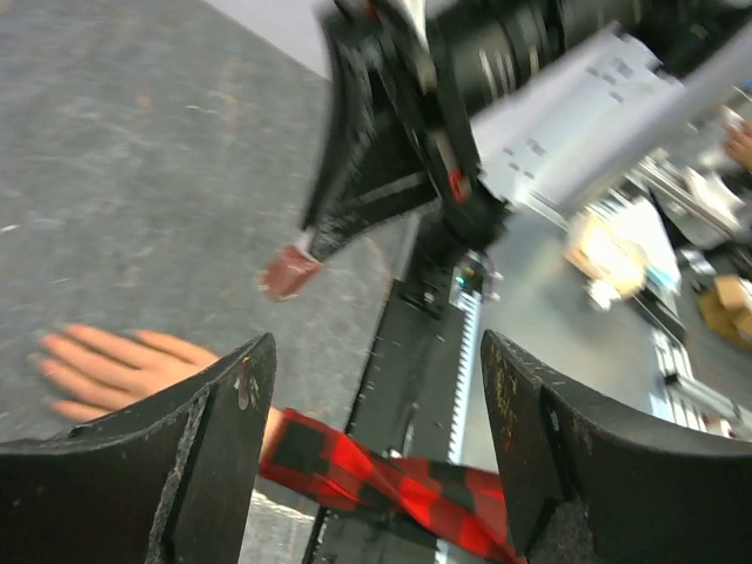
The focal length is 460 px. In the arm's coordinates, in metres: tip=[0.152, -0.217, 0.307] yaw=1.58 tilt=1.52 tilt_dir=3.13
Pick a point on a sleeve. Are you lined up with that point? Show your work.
Sleeve: at (388, 482)
Going straight down, the gripper lands at: (218, 505)
Offset right in the image ≈ 0.130 m
Offset up in the image ≈ 0.022 m
Image right, in the arm's axes = (cos(yaw), sin(yaw)) = (cos(1.58), sin(1.58)) = (-0.009, 1.000)
Image up, in the arm's axes = (-sin(yaw), cos(yaw)) = (-1.000, -0.009)
Move = offset right × image right + offset up × image up = 0.130 × (-0.009, 1.000) + 0.022 × (-1.000, -0.009) = (-0.023, 0.130) m
Goal = tip + move = (0.152, -0.217) + (-0.023, 0.130) = (0.129, -0.087) m
Length of the move = √((-0.023)² + 0.130²) = 0.132 m
Lined up (within 0.02 m)? 0.132 ≥ 0.02, so no
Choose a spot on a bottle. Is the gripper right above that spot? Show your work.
Bottle: at (288, 272)
Going straight down, the gripper lands at: (218, 505)
Offset right in the image ≈ -0.014 m, ignoring height (the point only appears right of the landing spot because of the viewpoint)
Offset up in the image ≈ 0.085 m
Image right, in the arm's axes = (cos(yaw), sin(yaw)) = (cos(1.58), sin(1.58)) = (-0.009, 1.000)
Image up, in the arm's axes = (-sin(yaw), cos(yaw)) = (-1.000, -0.009)
Move = offset right × image right + offset up × image up = -0.014 × (-0.009, 1.000) + 0.085 × (-1.000, -0.009) = (-0.085, -0.015) m
Goal = tip + move = (0.152, -0.217) + (-0.085, -0.015) = (0.067, -0.232) m
Length of the move = √((-0.085)² + (-0.015)²) = 0.086 m
Lined up (within 0.02 m)? 0.086 ≥ 0.02, so no
